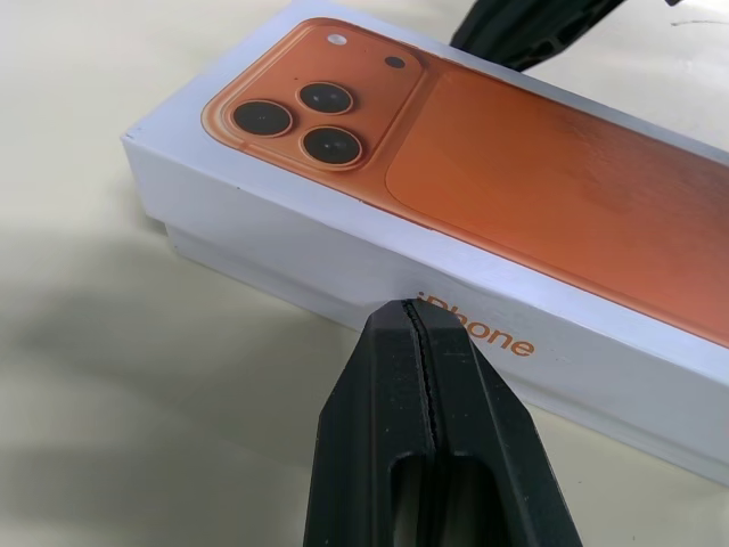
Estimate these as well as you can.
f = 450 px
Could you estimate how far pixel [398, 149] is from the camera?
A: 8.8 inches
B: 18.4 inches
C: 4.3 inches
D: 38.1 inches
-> C
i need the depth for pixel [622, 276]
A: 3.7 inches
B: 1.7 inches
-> A
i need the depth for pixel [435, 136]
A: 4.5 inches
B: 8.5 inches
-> A
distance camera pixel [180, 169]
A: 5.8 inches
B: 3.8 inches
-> B
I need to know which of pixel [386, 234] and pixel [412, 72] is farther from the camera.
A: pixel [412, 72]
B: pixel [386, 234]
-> A
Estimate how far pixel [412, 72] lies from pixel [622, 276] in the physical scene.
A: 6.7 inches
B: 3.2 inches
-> B
